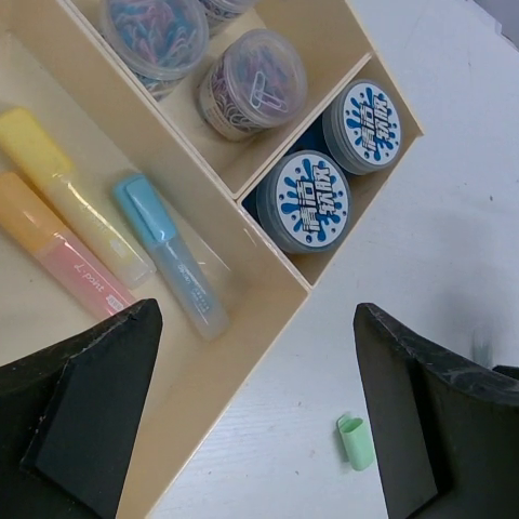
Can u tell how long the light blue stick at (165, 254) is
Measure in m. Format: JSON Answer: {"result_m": 0.117}
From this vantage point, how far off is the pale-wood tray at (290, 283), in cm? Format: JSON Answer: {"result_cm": 26.5}
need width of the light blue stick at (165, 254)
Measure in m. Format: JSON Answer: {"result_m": 0.023}
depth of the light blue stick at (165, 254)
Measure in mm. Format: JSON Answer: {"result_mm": 268}
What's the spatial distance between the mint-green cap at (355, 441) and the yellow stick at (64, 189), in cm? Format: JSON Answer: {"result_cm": 29.3}
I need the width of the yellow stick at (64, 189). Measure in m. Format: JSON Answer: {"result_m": 0.021}
